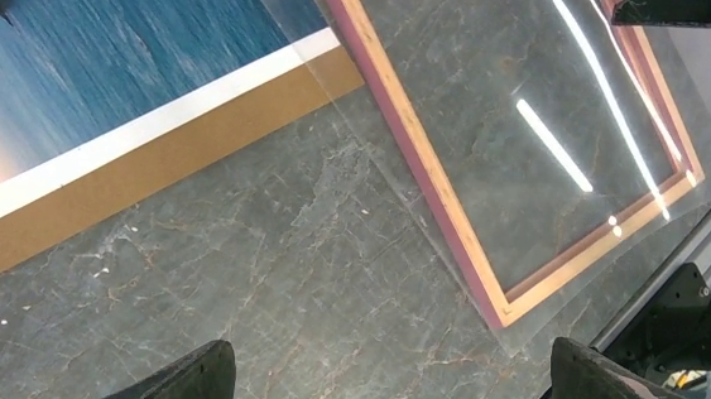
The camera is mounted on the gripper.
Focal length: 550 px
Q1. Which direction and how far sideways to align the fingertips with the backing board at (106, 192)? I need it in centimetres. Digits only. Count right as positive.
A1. -18.1

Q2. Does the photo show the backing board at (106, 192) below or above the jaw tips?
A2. above

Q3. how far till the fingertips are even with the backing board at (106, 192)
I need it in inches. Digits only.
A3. 7.2

